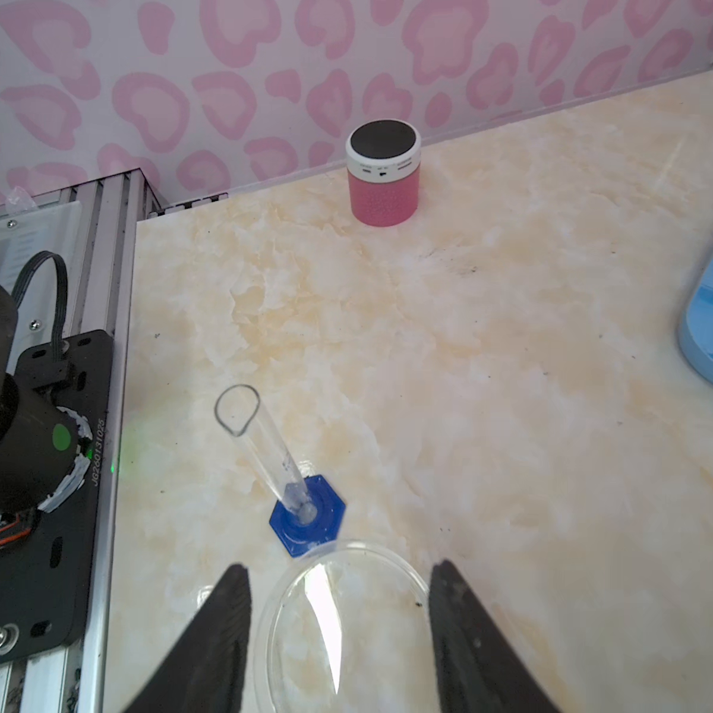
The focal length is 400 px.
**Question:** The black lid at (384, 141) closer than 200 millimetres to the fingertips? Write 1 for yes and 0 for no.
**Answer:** 0

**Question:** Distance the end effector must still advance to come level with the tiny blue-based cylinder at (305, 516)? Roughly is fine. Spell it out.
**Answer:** Ninety-nine millimetres.

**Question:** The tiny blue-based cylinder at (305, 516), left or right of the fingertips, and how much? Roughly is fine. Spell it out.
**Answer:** Fourteen millimetres to the left.

